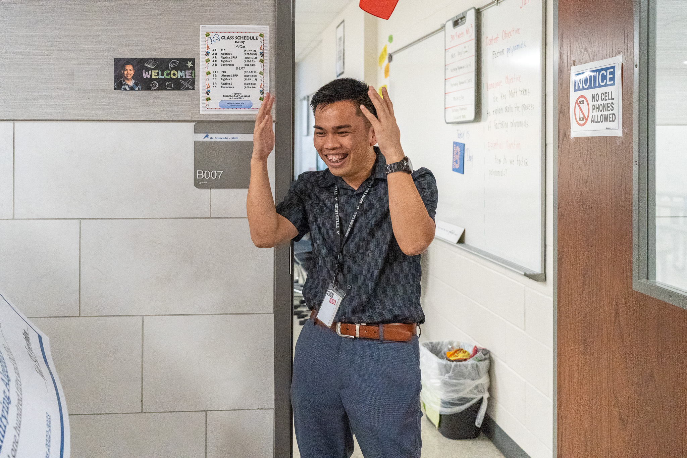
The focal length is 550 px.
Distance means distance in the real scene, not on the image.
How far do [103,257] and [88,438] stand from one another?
1.78 ft

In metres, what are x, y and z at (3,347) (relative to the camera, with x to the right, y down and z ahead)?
(-0.41, 0.14, 0.67)

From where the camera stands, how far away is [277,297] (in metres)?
1.67

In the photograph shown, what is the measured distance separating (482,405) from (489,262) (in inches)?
28.2

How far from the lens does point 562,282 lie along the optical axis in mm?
2041

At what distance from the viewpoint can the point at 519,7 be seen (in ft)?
7.69

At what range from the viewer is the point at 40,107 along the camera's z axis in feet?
5.17

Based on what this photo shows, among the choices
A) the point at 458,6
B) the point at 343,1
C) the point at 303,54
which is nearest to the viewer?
the point at 458,6

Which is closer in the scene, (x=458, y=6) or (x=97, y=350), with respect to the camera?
(x=97, y=350)

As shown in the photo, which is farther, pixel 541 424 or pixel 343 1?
pixel 343 1

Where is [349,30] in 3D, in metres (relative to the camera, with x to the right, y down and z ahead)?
(0.06, -1.95, 5.40)

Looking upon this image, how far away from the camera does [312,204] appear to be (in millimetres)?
1559

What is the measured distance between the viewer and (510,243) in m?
2.49

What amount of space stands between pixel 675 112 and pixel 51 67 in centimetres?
171

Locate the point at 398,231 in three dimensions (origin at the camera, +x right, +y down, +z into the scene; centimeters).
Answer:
(13, 1, 134)

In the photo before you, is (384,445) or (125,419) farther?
(125,419)

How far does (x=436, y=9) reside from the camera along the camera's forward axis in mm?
3320

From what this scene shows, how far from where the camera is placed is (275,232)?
1.48 metres

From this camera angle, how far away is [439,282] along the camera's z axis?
352 centimetres

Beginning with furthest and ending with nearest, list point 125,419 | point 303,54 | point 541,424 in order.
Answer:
point 303,54
point 541,424
point 125,419

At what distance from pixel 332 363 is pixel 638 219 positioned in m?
0.96

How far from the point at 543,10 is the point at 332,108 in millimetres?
1206

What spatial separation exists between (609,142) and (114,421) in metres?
1.74
